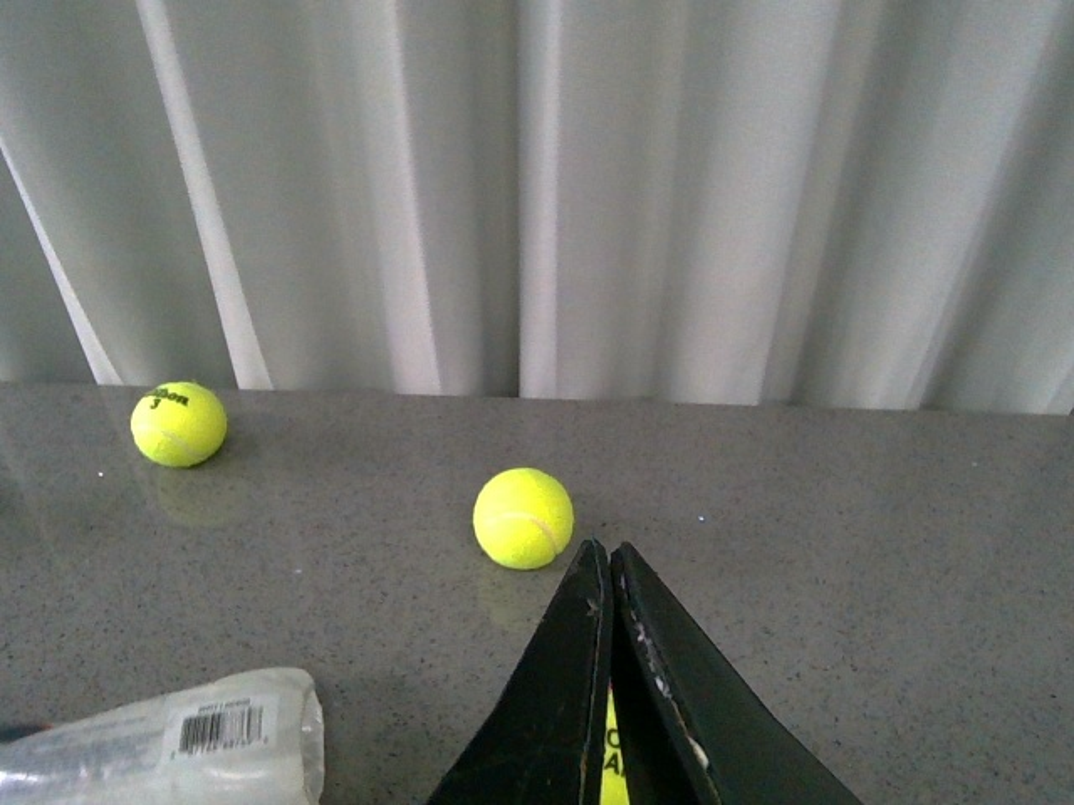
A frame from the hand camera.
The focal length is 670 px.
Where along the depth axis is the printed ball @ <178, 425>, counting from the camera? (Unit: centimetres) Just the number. 52.5
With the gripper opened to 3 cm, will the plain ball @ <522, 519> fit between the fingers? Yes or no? no
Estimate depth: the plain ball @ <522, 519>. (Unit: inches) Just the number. 16.9
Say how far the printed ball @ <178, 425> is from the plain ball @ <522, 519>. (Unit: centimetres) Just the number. 29.6
